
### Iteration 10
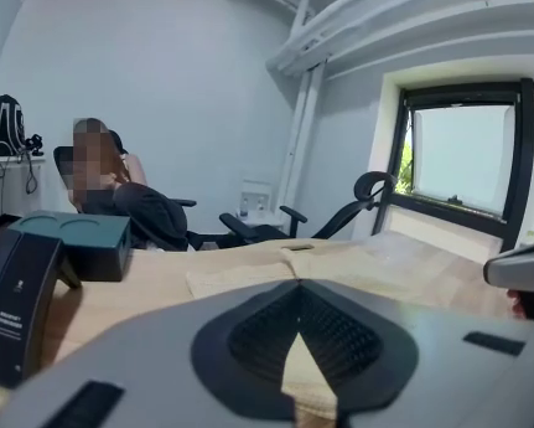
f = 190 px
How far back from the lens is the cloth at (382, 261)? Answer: 1.7 ft.
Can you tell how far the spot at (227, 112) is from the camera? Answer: 5.3 ft.
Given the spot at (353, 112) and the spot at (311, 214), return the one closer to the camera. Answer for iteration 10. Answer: The spot at (353, 112).
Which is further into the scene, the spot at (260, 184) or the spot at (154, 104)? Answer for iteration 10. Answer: The spot at (260, 184).

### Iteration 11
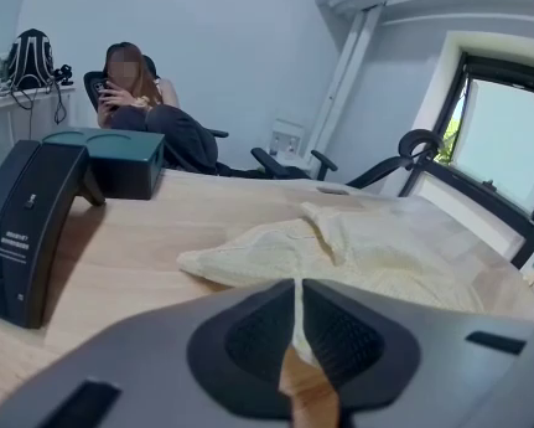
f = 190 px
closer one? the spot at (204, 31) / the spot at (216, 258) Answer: The spot at (216, 258).
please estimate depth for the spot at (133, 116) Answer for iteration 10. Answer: 4.3 ft.

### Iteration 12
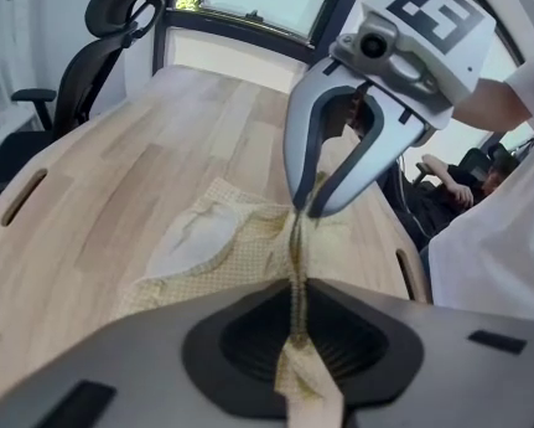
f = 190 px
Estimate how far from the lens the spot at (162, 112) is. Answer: 1.2 ft.
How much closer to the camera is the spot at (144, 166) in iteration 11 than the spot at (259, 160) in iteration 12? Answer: 0.4 ft.
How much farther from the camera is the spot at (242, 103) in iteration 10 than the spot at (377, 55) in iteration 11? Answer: 1.9 ft.
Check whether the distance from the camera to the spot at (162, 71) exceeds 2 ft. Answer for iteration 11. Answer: Yes.
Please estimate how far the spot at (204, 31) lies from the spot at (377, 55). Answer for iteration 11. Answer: 4.8 ft.
